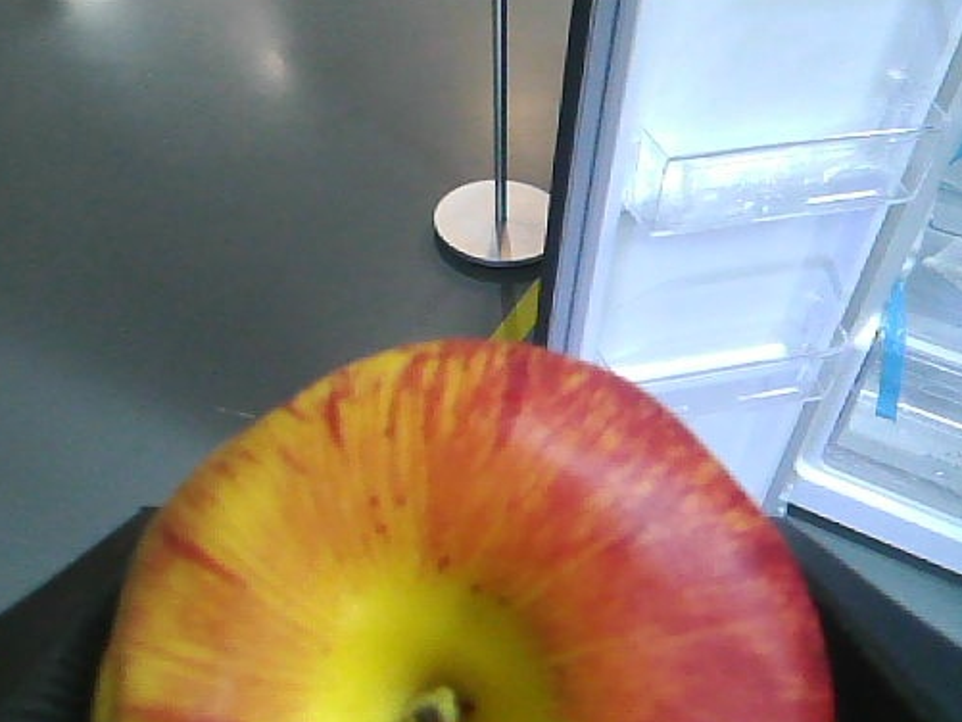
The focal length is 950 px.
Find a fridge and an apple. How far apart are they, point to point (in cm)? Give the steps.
Fridge: pixel (847, 200), depth ≈ 88.9 cm
Apple: pixel (463, 596), depth ≈ 8.6 cm
Offset in the image plane ≈ 38.9 cm
Depth offset = 88.9 - 8.6 = 80.3 cm
Total distance = sqrt(offset in the image plane^2 + depth offset^2) = sqrt(38.9^2 + 80.3^2) = 89.2 cm
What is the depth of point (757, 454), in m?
1.268
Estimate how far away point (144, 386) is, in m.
1.634
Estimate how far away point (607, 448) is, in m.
0.089
